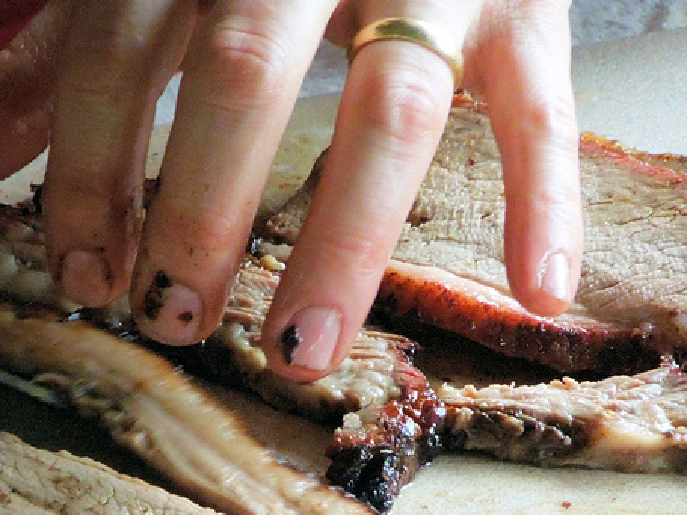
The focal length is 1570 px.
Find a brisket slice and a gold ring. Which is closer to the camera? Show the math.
Brisket slice: at (221, 351), depth ≈ 39.7 cm
Gold ring: at (411, 35), depth ≈ 31.4 cm
Compare the depths: 31.4 < 39.7
Closer to the camera: gold ring
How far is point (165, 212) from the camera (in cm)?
30.7
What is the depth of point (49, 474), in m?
0.353
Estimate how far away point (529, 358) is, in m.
0.405
